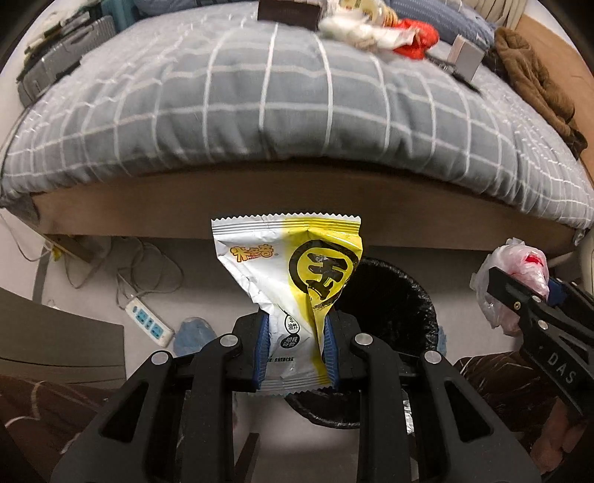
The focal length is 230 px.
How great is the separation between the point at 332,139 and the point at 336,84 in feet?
0.15

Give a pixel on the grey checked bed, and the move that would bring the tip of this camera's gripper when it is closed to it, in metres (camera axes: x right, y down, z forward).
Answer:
(297, 103), offset (0.002, -0.137, 0.013)

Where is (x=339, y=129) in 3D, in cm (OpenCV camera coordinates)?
(3.3, -8.5, 15.2)

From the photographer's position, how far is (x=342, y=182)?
0.760 ft

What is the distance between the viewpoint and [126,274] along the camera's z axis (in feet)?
1.88

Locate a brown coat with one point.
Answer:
(535, 77)

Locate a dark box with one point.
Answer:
(287, 13)

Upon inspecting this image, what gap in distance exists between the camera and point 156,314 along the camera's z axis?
0.54m

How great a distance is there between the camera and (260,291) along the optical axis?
105 millimetres

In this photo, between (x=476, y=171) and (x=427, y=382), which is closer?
(x=427, y=382)

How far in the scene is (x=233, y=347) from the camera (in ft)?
0.24

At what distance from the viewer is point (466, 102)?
0.489 feet

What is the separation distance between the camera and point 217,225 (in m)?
0.11

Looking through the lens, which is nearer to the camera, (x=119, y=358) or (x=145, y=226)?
(x=145, y=226)

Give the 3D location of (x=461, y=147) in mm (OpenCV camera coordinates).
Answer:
(156, -90, 158)

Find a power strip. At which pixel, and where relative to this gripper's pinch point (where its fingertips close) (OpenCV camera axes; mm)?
(148, 322), offset (-399, 179, 375)

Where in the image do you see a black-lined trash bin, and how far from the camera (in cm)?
(393, 298), 39.5 cm

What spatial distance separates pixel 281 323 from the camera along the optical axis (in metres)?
0.10

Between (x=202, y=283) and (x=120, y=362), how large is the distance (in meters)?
0.38

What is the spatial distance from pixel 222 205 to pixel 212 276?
1.238 ft

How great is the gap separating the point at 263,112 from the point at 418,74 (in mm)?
160

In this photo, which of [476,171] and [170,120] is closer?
[170,120]
